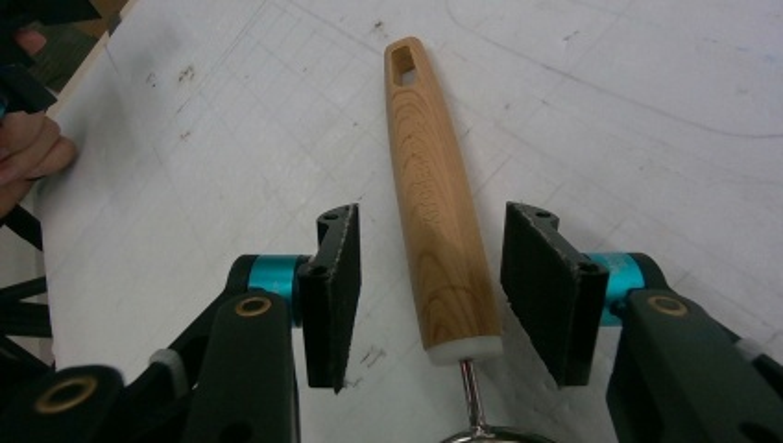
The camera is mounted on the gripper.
### Determine whether the wooden handle seen at column 447, row 263 is narrower than 0.01 metres. Return a boolean.
False

### Looking at this photo, what's the depth of the wooden handle seen at column 447, row 263? Tell me briefly.
Roughly 0.110 metres.

